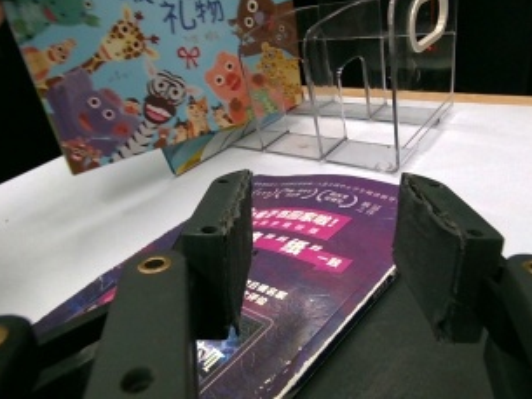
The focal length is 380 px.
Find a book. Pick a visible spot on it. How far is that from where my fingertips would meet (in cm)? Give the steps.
Where the fingertips would meet: pixel (323, 211), depth: about 11.2 cm
Book: pixel (131, 46), depth: about 34.8 cm
Ahead = object depth - fingertip depth = 34.8 - 11.2 = 23.6 cm
Right of the fingertips: about -15.8 cm
Down from the fingertips: about -13.9 cm
Total distance = sqrt(ahead^2 + right^2 + down^2) = sqrt(23.6^2 + (-15.8)^2 + (-13.9)^2) = 31.6 cm
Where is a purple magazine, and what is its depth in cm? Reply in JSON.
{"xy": [321, 272], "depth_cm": 18.4}
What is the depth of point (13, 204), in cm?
43.6
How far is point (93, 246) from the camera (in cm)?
32.8
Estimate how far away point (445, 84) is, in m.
0.387
